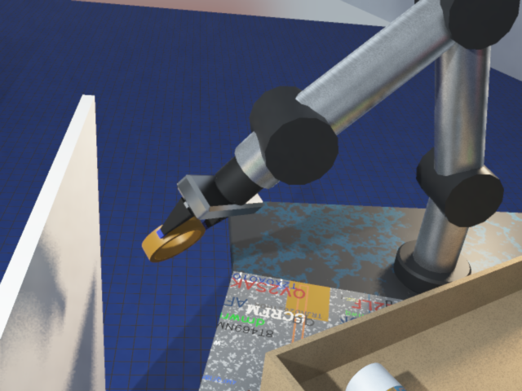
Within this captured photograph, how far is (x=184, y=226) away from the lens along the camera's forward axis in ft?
2.772

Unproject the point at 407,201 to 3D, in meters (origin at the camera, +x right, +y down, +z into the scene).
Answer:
(0.631, 0.026, 2.620)

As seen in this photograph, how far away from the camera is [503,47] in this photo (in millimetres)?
4329

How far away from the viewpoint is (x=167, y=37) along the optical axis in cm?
424.4

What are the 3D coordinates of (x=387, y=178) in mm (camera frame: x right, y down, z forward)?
(580, -76, 2782)

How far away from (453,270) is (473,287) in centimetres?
7.3

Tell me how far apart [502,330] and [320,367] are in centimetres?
31.3

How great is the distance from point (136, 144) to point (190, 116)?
426 millimetres

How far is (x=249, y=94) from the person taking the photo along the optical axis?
3.498 meters

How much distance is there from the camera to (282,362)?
74.0 cm

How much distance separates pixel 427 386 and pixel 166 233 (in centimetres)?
40.3

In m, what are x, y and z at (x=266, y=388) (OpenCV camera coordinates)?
(0.006, 0.236, 0.744)

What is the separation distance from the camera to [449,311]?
91.1cm

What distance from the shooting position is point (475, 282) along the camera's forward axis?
35.71 inches

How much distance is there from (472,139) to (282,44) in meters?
3.694

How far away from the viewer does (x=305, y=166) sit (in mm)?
751

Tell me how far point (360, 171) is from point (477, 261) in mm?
1755

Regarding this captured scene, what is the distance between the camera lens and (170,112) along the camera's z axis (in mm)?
3166

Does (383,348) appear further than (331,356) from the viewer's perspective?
Yes

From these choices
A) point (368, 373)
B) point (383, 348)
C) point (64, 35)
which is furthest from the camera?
point (64, 35)

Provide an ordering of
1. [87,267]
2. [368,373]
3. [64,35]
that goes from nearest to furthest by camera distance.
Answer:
[368,373] < [87,267] < [64,35]

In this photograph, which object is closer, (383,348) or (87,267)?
(383,348)
